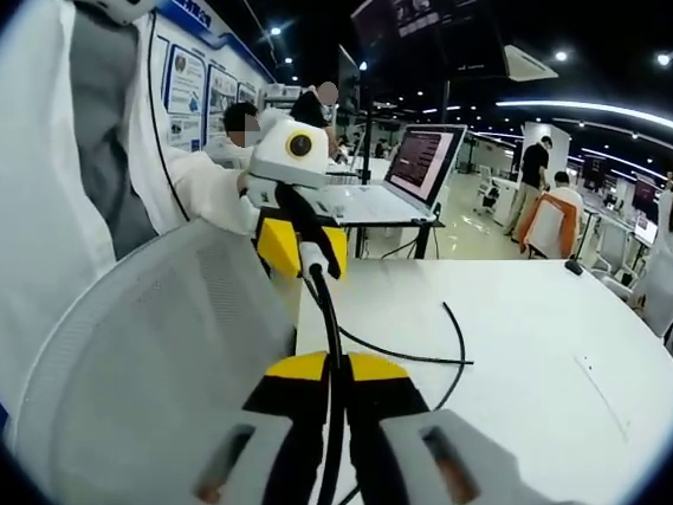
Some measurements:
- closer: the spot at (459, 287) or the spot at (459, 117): the spot at (459, 287)
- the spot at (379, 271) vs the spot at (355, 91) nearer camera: the spot at (379, 271)
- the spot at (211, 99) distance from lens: 1927 millimetres
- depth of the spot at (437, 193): 544 millimetres
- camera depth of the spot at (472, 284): 584 millimetres
